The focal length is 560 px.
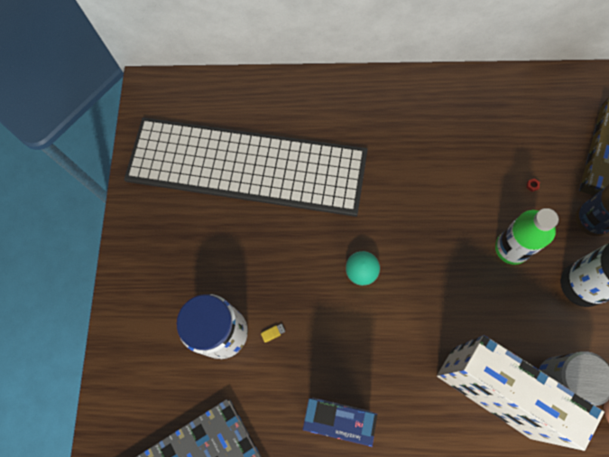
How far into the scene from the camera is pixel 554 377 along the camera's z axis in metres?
0.827

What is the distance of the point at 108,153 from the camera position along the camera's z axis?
1.740 meters

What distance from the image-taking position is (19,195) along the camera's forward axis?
171.5 cm

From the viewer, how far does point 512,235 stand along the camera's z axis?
0.871 m

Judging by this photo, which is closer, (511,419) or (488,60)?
(511,419)

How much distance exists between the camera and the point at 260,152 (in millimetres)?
1023

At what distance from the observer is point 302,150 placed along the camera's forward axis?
3.345 feet

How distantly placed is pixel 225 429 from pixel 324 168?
1.536 ft

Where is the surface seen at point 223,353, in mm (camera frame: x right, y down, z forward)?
(-125, 192, 867)

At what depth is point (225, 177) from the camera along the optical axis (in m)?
1.012

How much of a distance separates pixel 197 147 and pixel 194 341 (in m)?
0.391

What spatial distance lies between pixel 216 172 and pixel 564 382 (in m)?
0.654

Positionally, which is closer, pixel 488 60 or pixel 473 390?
pixel 473 390

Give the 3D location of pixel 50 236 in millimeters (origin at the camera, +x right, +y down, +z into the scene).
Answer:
(-760, 23, 1671)

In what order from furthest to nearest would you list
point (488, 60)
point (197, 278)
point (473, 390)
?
point (488, 60), point (197, 278), point (473, 390)

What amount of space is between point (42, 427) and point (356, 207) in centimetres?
111.5

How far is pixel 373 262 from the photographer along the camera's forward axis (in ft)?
3.012
